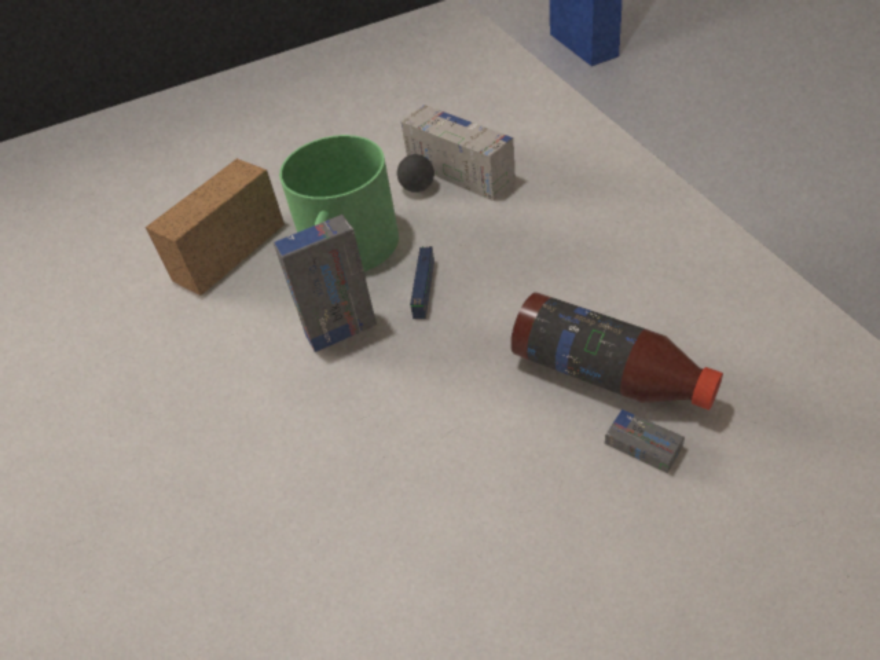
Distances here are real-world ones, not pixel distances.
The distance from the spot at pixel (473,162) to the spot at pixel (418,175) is 5.9 centimetres.
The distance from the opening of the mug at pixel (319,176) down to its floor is 8.9 centimetres.
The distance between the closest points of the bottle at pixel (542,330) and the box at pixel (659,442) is 1.1 centimetres.
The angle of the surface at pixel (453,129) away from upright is 90°.
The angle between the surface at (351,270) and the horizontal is 90°.
